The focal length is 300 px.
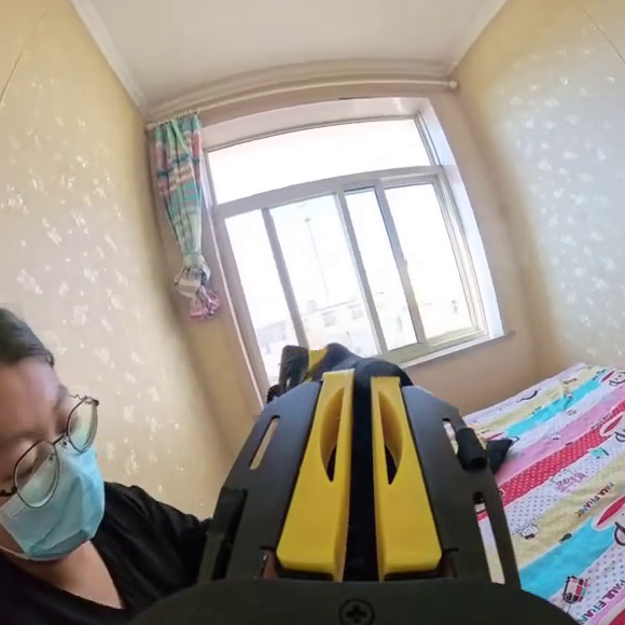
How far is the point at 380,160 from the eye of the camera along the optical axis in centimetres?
245.7

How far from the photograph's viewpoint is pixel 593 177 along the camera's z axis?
1230mm

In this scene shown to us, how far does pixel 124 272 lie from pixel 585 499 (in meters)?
2.057

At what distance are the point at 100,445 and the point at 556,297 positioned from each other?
2.682 metres

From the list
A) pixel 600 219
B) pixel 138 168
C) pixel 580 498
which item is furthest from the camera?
pixel 138 168

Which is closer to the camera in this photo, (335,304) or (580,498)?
(580,498)

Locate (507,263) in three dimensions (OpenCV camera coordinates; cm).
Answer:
(152.6, -46.6, 212.3)

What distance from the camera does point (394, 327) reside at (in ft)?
7.560

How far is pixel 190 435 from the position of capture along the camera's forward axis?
1495 mm

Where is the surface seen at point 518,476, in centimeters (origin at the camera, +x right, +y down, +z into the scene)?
(73.9, 55.9, 79.9)

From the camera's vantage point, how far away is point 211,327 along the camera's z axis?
2028mm

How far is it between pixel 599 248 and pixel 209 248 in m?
2.527

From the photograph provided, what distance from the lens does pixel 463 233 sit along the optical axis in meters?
2.321

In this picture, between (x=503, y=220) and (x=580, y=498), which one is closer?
(x=580, y=498)

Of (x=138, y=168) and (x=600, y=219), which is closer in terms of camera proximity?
(x=600, y=219)

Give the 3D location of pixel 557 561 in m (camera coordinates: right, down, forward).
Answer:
(0.588, 0.571, 0.391)

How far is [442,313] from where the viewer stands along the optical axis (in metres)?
2.347

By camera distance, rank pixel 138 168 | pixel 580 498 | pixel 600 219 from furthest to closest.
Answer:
pixel 138 168
pixel 600 219
pixel 580 498

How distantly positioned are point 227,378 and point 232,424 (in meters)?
0.320

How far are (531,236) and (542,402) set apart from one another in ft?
4.328

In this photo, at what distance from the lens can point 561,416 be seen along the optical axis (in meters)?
1.052

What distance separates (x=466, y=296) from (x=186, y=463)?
236.5 centimetres

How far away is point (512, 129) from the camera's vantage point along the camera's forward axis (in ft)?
5.928
